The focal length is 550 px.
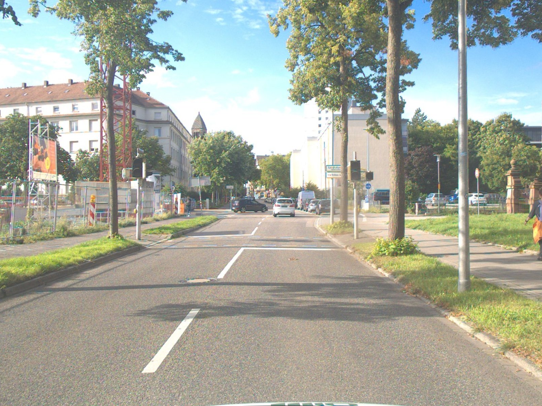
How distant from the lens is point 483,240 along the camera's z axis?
699 inches

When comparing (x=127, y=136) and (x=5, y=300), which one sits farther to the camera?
(x=127, y=136)

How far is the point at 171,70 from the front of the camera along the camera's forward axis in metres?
15.1

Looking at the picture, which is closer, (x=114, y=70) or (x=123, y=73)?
(x=123, y=73)

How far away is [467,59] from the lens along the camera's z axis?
341 inches

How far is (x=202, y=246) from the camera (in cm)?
2031

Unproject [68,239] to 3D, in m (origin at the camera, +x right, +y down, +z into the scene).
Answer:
(-7.97, 1.36, 21.79)

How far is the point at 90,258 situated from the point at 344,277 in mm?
6739

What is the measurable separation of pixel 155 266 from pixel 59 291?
3897mm

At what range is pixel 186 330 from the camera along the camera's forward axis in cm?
672

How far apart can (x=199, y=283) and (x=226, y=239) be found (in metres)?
13.1

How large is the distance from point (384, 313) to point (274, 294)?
2123 millimetres

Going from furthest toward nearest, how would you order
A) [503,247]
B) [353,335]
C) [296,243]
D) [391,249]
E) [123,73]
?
[296,243], [123,73], [503,247], [391,249], [353,335]

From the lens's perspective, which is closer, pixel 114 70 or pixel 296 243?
pixel 114 70

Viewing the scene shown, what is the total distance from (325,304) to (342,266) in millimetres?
5324

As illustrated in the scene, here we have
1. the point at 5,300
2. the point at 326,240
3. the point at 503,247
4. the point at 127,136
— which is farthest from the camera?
the point at 127,136

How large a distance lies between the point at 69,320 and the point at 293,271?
5.77m

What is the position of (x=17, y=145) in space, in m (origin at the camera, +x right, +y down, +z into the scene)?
(-25.93, -5.58, 56.68)

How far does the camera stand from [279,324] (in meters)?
7.07

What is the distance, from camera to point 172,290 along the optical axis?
980 centimetres

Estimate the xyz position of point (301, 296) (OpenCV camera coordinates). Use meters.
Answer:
(0.51, 1.48, 9.05)

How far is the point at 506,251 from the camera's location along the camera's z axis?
48.2 ft

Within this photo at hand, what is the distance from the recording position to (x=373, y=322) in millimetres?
7168
